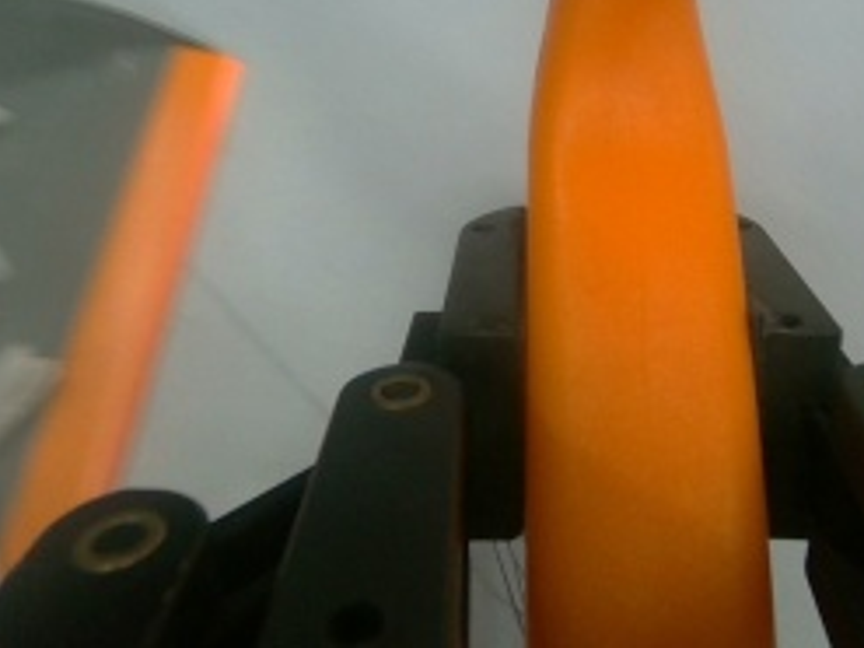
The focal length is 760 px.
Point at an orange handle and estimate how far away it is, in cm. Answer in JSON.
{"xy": [648, 558], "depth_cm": 6.9}
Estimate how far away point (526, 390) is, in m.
0.08
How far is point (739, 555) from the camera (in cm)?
6.9
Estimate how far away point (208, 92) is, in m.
0.20
